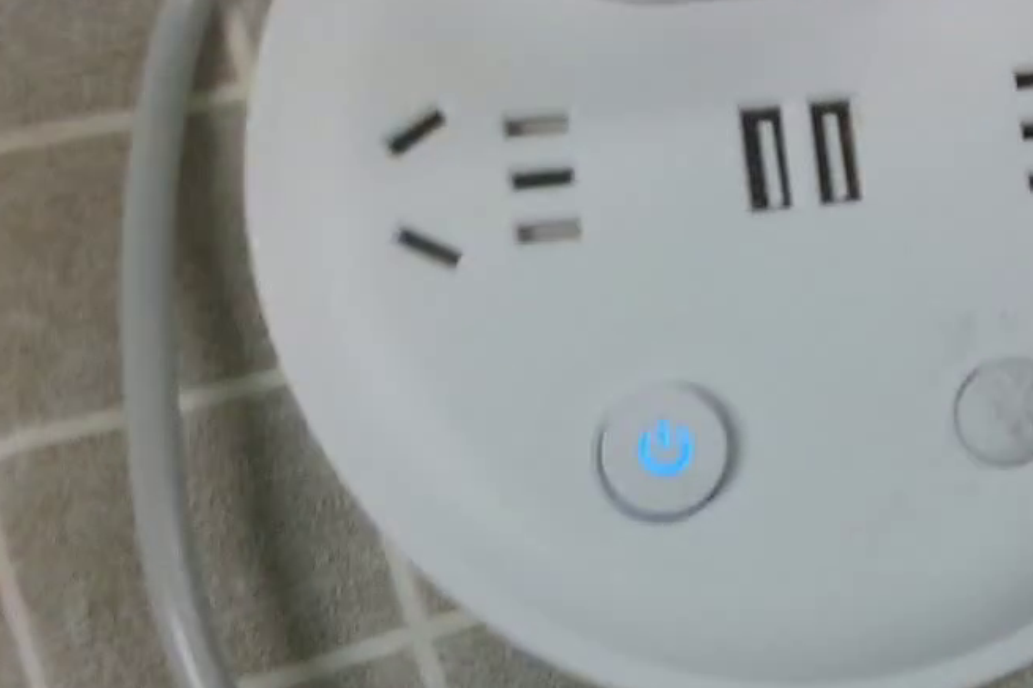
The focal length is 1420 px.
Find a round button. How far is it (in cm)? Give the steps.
Location: (661, 448)
Edges: (663, 385), (663, 519)
Size in the image = 519 - 385 = 134 px
True size ≈ 1.6 cm
Depth = focal length * true size / size in the image = 1420 * 1.6 / 134 = 17.0 cm
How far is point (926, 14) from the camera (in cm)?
17.6
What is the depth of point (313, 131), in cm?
17.0
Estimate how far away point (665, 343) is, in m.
0.169
